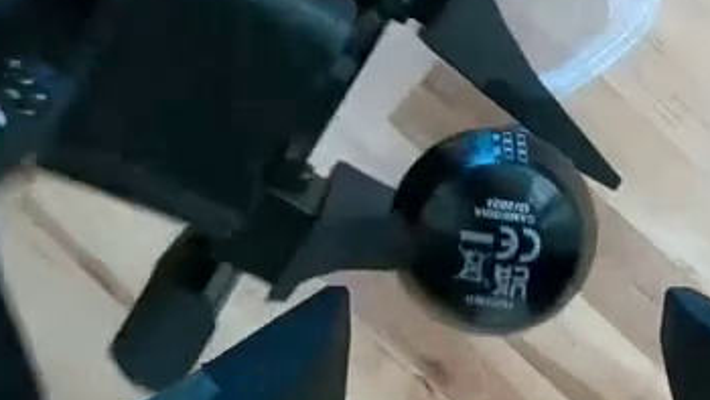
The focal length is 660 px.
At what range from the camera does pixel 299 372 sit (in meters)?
0.081

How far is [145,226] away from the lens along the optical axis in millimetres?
382

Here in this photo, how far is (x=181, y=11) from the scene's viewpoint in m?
0.118

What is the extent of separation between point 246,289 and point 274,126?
0.247 m

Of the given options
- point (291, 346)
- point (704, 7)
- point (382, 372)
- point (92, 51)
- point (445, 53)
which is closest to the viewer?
point (291, 346)

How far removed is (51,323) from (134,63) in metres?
0.324

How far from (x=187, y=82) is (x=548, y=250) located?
104 mm

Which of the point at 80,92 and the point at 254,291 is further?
the point at 254,291

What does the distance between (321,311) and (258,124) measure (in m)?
0.049

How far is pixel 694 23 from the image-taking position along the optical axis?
0.295 metres

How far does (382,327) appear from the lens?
0.345m

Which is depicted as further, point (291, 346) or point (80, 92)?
point (80, 92)

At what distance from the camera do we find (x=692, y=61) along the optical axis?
0.967 feet

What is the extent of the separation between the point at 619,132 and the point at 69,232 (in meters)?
0.304

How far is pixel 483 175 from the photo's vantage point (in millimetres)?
177

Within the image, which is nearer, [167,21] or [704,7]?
[167,21]

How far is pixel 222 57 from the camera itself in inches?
4.90

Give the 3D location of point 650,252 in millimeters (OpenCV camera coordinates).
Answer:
(143, 26, 302)

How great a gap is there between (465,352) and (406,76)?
145 mm

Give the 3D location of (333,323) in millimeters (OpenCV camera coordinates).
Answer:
(-3, 17, 94)

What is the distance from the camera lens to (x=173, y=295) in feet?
0.586

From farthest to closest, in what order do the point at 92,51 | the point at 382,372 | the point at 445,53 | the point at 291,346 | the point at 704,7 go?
the point at 382,372 → the point at 704,7 → the point at 445,53 → the point at 92,51 → the point at 291,346

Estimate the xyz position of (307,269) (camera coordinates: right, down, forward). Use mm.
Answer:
(-12, 19, 183)
